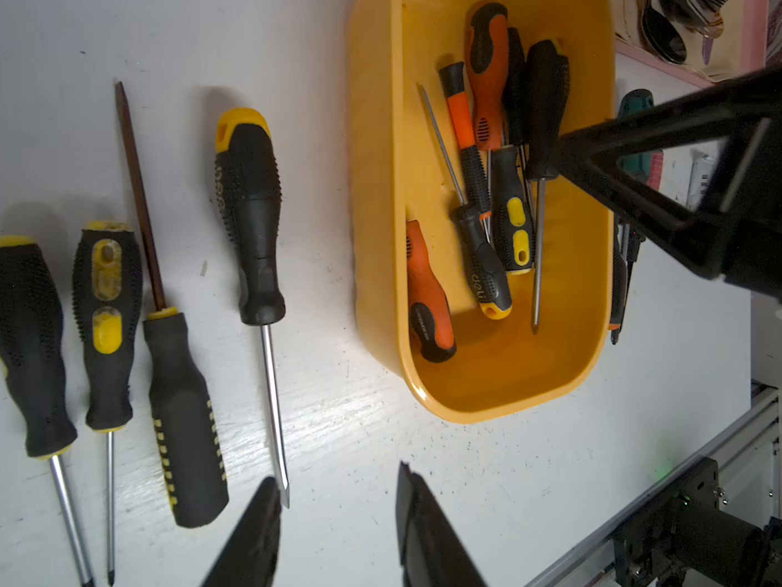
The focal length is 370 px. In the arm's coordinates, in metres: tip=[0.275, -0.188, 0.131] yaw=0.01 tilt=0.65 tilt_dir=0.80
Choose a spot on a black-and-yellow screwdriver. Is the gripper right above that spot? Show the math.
Black-and-yellow screwdriver: at (250, 212)
Where the gripper would land: (237, 375)
Error right in the picture ≈ 0.000 m
Error up in the picture ≈ 0.077 m
Picture right, in the arm's axes = (cos(yaw), sin(yaw)) = (cos(0.01), sin(0.01)) = (1.000, 0.010)
Picture up, in the arm's axes = (-sin(yaw), cos(yaw)) = (-0.010, 1.000)
Move = error right × picture right + error up × picture up = 0.000 × (1.000, 0.010) + 0.077 × (-0.010, 1.000) = (-0.001, 0.077) m
Goal = tip + move = (0.275, -0.188) + (-0.001, 0.077) = (0.274, -0.111) m
Length of the move = √((-0.001)² + 0.077²) = 0.077 m
Lined up (within 0.02 m)? 0.077 ≥ 0.02, so no
